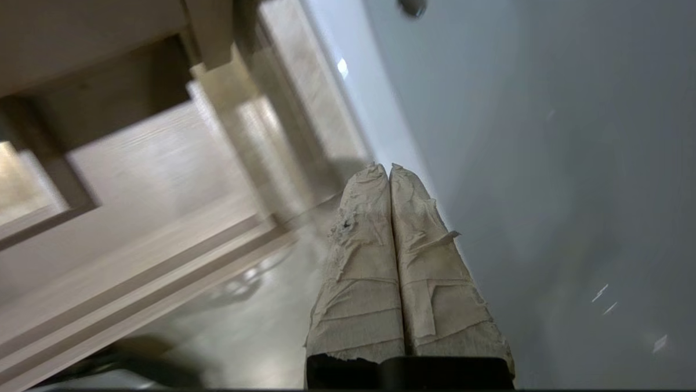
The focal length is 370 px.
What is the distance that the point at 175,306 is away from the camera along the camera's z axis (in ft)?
2.119

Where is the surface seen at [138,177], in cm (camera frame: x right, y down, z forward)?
(-41.8, -3.7, 75.3)

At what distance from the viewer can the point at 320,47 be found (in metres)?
0.455

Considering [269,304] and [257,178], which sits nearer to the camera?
[257,178]

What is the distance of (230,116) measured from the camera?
0.685 metres

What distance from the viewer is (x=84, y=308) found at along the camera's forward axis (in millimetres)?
742

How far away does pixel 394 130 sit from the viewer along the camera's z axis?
48.4cm

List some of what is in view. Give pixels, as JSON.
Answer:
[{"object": "bathtub wall", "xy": [562, 165]}]

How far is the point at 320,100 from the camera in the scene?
1.544 feet

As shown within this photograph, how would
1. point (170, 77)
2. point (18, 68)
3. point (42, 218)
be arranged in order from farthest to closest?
point (170, 77) → point (42, 218) → point (18, 68)

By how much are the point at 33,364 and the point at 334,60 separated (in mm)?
754

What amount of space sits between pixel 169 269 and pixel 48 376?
0.907 feet

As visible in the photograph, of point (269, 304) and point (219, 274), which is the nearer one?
point (219, 274)

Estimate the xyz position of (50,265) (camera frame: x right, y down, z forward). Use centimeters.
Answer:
(-57.2, 13.4, 72.3)

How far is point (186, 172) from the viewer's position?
0.777m

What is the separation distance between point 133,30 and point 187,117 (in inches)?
13.41

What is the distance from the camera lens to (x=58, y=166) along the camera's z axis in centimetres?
65.8

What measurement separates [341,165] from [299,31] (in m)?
0.169
